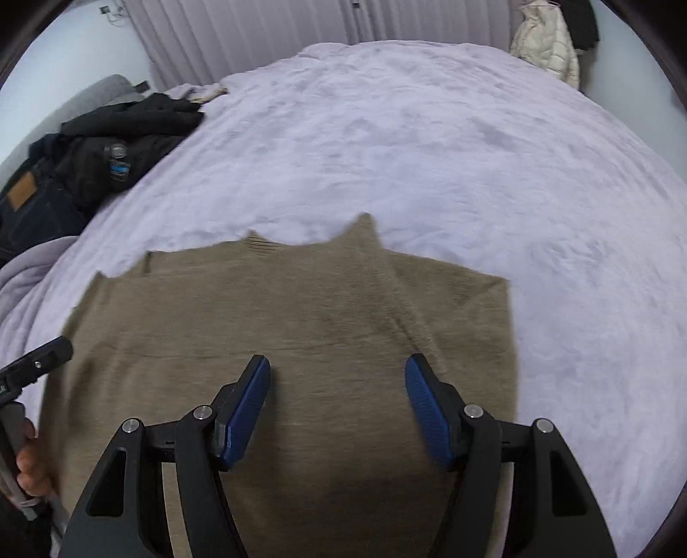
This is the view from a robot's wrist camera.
From the lens, point (177, 411) is about 12.6 cm away.
Between point (151, 240) and point (213, 504), the object deeper in the scene is point (151, 240).
Measured point to point, point (218, 486) and point (177, 411) are 10.5 cm apart.
Of point (297, 99) and point (538, 216), the more distant from the viewpoint is point (297, 99).
From the lens, point (218, 486) is about 4.7 cm away.
Judging by eye, point (458, 335) is 11.7 cm from the camera.
The Euclidean distance from point (538, 216) to point (151, 240) measures 37.7 cm.
